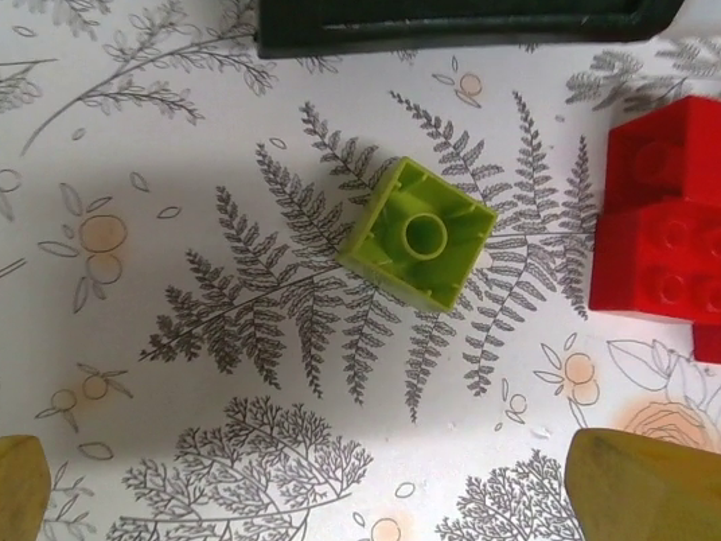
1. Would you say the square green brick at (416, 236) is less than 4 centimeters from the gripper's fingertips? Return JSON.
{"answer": false}
